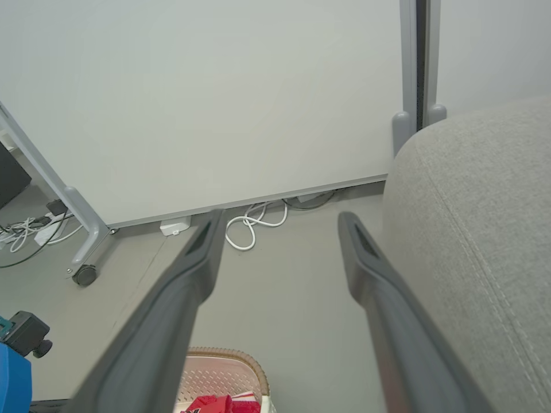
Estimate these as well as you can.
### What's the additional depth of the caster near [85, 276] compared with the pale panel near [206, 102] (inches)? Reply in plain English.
The distance from the camera to the caster near [85, 276] exceeds that to the pale panel near [206, 102] by 7.0 in.

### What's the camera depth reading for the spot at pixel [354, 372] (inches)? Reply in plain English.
The camera is separated from the spot at pixel [354, 372] by 18.4 in.

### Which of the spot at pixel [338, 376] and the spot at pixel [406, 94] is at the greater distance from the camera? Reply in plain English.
In this photo, of the spot at pixel [338, 376] and the spot at pixel [406, 94], the more distant one is the spot at pixel [406, 94].

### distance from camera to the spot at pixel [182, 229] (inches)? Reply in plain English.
The spot at pixel [182, 229] lies at roughly 36.7 in from the camera.

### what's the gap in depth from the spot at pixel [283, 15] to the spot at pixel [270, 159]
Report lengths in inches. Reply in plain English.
The depth gap between the spot at pixel [283, 15] and the farther spot at pixel [270, 159] is 8.0 in.

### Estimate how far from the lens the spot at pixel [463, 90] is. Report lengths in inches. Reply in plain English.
Seen from the camera, the spot at pixel [463, 90] lies at a depth of 23.2 in.

